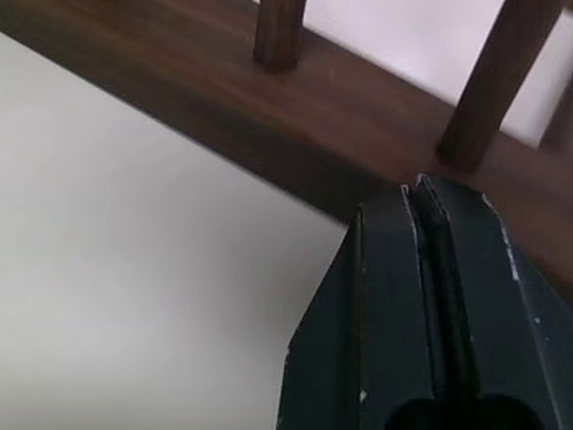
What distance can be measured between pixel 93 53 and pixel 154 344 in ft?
0.20

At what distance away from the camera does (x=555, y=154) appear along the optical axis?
0.396ft

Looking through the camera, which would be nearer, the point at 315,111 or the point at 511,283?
the point at 511,283

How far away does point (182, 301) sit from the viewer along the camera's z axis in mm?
119

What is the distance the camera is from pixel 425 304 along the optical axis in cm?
6.8

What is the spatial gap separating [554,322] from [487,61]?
50mm

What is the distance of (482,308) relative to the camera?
6.4 cm

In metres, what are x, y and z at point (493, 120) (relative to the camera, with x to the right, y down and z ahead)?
(0.035, -0.016, 0.106)

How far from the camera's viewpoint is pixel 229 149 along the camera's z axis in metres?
0.13

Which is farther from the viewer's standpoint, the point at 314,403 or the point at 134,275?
the point at 134,275

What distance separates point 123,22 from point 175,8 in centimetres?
1.1

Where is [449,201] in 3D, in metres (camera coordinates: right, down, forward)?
(0.020, -0.002, 0.079)

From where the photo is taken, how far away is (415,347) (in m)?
0.06

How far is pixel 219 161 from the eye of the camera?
13.4cm

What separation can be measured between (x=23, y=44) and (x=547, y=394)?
13.1cm

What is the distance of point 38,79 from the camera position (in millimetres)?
141

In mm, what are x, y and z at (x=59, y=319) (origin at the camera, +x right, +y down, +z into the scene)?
(-38, 17, 114)

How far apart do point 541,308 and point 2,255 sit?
9.3 centimetres

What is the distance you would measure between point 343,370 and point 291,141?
6.1cm

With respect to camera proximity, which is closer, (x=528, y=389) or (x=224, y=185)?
(x=528, y=389)

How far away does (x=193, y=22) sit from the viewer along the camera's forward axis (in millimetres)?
128
